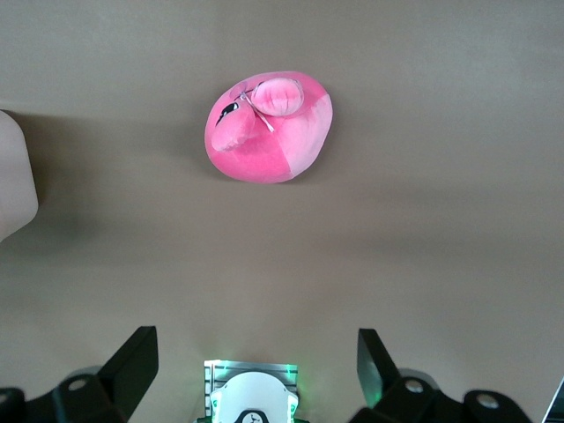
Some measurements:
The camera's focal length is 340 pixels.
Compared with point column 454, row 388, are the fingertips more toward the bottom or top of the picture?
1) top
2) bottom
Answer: 1) top
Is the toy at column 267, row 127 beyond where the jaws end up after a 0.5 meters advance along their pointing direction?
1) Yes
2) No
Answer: 2) No
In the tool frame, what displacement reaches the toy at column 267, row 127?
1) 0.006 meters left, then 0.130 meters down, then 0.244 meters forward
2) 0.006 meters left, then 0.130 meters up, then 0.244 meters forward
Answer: 2) 0.006 meters left, then 0.130 meters up, then 0.244 meters forward
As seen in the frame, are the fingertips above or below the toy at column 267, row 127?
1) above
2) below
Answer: 2) below
